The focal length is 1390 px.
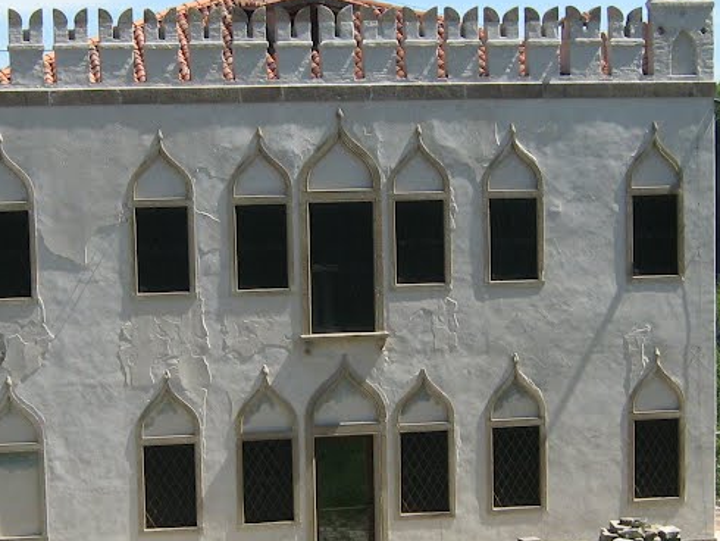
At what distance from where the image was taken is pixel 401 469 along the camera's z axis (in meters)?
18.6

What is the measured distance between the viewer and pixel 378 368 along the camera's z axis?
727 inches

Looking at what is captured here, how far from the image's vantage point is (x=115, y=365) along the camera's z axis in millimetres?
17795

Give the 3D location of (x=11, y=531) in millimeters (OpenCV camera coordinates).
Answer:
(-4475, 3343, 17545)

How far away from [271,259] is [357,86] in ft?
8.30

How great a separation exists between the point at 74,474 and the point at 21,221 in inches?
130

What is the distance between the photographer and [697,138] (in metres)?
19.3

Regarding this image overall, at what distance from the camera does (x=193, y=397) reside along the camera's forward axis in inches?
707

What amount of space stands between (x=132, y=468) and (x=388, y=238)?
4.51 m

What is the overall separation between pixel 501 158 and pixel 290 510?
17.9 ft

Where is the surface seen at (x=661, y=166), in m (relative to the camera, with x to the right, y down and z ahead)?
(4.08, -1.39, 19.24)

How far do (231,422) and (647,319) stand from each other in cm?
586

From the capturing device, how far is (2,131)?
57.6 feet

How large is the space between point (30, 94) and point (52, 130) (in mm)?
518

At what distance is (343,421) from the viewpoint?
60.3 ft

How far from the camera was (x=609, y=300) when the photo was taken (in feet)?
62.9

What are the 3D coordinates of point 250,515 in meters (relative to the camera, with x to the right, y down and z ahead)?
(-1.44, 3.21, 18.14)

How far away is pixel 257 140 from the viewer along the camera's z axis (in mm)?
18093
